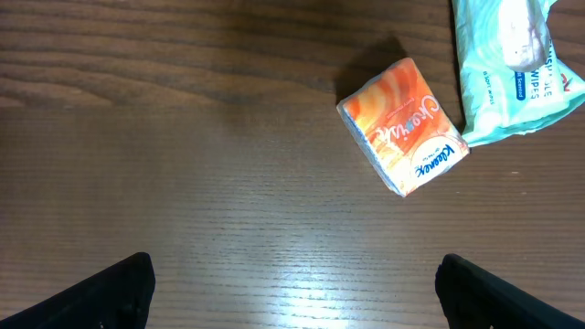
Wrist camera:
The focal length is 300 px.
The direct distance between the surface at (140, 90) and the surface at (18, 223) works out to 13.4 centimetres.
From the viewpoint of this photo, the surface at (290, 23) is 20.0 centimetres away.
The estimated distance from the surface at (228, 171) to the surface at (403, 68) is 13.4 centimetres.
The camera is separated from the surface at (18, 223) by 21.4 centimetres.
The surface at (267, 168) has a depth from the camera of 21.3 centimetres.
Looking through the camera, the surface at (228, 171) is about 21.3 centimetres away.
